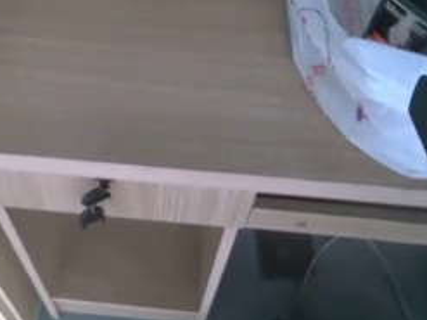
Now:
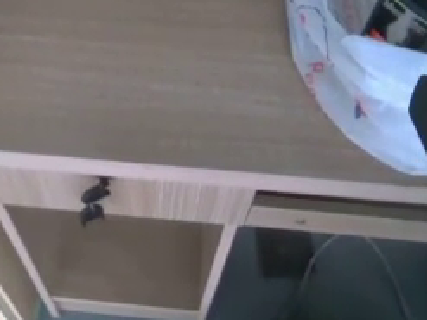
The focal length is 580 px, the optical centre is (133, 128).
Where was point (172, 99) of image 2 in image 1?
[172, 101]
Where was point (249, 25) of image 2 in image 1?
[250, 27]
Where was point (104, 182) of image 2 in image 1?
[105, 185]
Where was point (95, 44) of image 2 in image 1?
[96, 46]
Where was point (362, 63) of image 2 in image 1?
[363, 65]
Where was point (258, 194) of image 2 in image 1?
[259, 197]
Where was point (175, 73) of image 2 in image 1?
[176, 75]
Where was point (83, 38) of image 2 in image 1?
[84, 40]
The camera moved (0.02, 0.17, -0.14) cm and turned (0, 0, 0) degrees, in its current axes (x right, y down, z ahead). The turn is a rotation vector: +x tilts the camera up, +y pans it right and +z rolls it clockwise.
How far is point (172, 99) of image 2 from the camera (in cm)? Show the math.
In image 1: (172, 101)
Lens distortion: small
Corrected for the turn = (172, 101) rotated by (0, 0, 0) degrees = (172, 101)
Disparity in y = 101 - 99 = 2 px, too small to triangulate
Depth by eye ≈ 54.0 cm
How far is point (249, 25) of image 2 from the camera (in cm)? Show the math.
In image 1: (250, 27)
Lens distortion: small
Corrected for the turn = (250, 27) rotated by (0, 0, 0) degrees = (250, 27)
Disparity in y = 27 - 25 = 2 px, too small to triangulate
Depth by eye ≈ 59.1 cm
